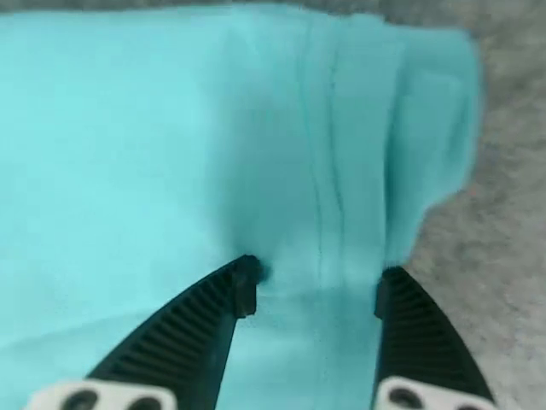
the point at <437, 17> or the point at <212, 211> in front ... the point at <437, 17>
